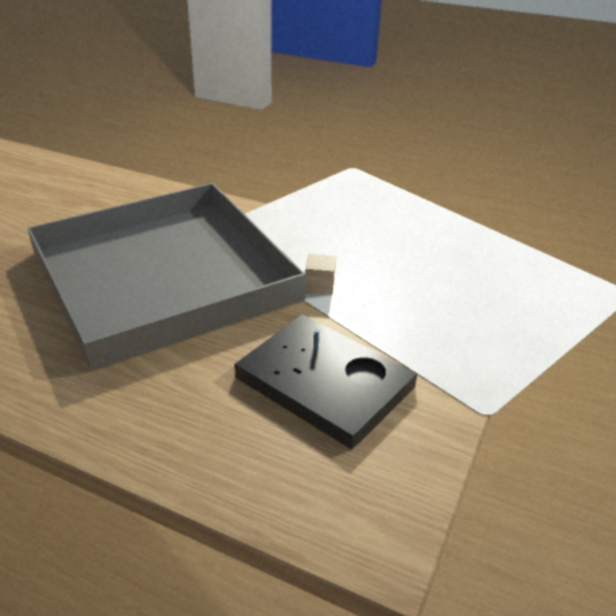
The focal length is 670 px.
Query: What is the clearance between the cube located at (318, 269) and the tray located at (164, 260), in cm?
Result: 0.6cm
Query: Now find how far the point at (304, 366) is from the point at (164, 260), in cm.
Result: 28.1cm
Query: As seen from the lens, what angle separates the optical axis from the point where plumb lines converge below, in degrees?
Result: 53 deg
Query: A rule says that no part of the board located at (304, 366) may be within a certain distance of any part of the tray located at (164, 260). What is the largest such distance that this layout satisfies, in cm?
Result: 4.1cm
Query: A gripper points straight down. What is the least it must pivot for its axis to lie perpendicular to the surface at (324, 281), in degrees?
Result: 90 deg
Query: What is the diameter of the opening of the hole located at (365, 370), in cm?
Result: 4.2cm
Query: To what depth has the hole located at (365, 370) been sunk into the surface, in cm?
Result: 1.0cm
